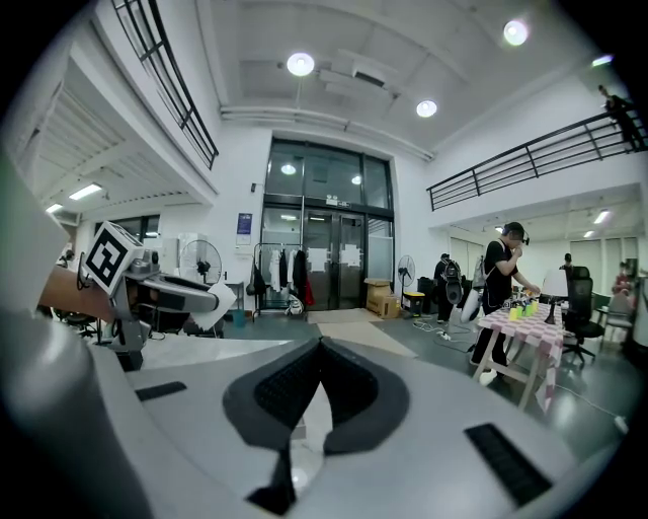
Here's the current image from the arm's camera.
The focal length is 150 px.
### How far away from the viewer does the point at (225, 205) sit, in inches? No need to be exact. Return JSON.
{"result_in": 108}

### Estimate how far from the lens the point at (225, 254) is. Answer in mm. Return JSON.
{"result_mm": 2742}

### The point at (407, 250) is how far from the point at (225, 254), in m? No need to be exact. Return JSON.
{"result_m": 4.26}

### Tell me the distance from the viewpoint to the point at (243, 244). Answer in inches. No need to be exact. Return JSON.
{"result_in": 112}

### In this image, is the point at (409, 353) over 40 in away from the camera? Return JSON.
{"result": true}

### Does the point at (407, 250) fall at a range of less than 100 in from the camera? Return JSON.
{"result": false}

